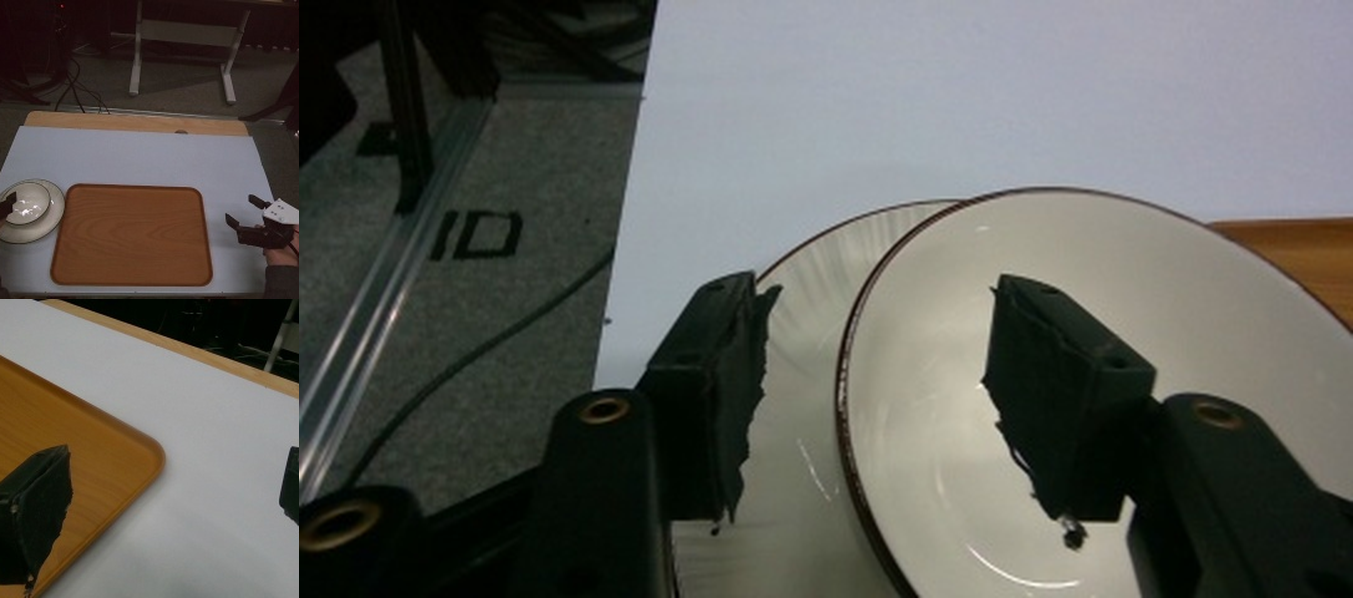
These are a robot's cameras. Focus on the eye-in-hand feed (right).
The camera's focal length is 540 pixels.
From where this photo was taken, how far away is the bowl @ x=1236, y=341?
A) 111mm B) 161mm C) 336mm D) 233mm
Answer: B
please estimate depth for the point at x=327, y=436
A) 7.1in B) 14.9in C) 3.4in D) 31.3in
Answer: D
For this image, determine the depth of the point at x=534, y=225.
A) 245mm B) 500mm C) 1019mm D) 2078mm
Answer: C
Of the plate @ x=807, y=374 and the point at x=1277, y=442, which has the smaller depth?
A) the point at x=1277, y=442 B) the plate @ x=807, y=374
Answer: A
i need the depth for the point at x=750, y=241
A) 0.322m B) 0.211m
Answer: B
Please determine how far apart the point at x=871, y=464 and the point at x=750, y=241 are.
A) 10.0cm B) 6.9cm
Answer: A
